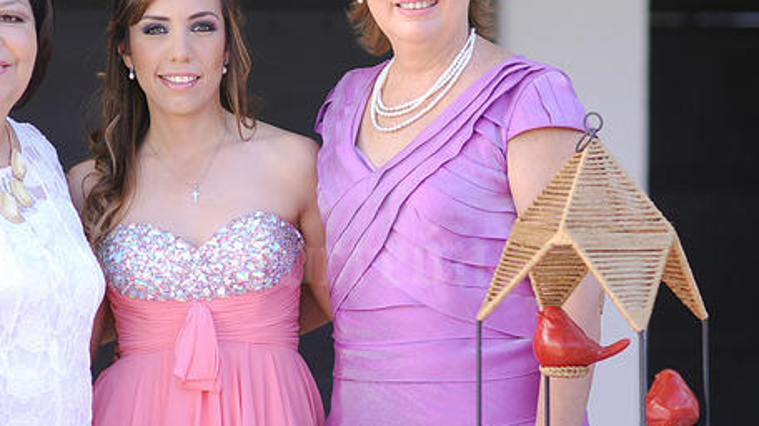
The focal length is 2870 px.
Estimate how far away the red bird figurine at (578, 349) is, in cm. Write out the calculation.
Opposite edges: (532, 342), (629, 342)
True size ≈ 9.1 cm
Apparent size = 629 − 532 = 97 px
Distance = focal length × true size / apparent size = 2870 × 9.1 / 97 = 269.2 cm
